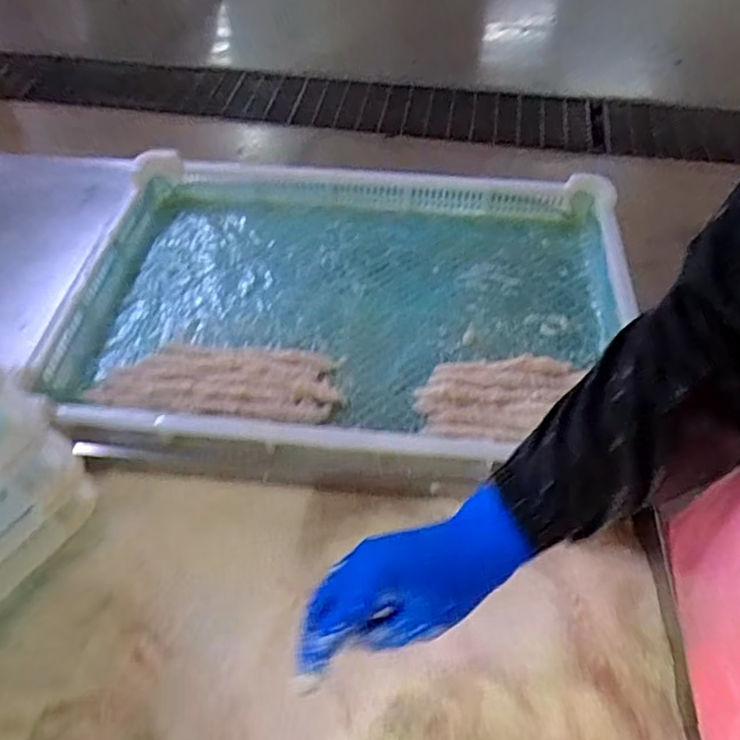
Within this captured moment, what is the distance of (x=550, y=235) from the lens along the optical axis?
71.6cm

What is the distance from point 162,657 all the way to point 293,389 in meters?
0.255

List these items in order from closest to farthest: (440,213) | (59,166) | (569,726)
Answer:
(569,726), (440,213), (59,166)

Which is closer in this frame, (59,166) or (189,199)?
(189,199)

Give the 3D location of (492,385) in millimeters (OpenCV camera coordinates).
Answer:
(120, 15, 566)

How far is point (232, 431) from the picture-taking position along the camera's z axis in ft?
1.660

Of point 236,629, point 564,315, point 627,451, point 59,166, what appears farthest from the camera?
point 59,166

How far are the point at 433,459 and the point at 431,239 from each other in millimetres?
323

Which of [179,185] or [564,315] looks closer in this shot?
[564,315]

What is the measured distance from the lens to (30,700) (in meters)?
0.456

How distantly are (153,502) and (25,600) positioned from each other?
12.9 cm

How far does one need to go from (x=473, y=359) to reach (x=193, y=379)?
0.928 feet

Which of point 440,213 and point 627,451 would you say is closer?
point 627,451

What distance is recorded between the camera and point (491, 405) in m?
0.553

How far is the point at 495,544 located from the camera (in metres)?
0.379

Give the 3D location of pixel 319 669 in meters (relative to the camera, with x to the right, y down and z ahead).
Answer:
(-0.032, 0.191, 0.372)

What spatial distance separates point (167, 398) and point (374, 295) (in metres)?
0.248

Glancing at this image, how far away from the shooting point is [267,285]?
670 millimetres

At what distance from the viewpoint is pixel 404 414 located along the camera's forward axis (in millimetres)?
559

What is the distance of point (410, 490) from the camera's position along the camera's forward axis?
0.526m

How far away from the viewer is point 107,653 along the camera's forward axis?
1.592ft

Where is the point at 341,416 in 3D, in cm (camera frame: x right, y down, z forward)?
(-2.7, 4.4, 55.8)
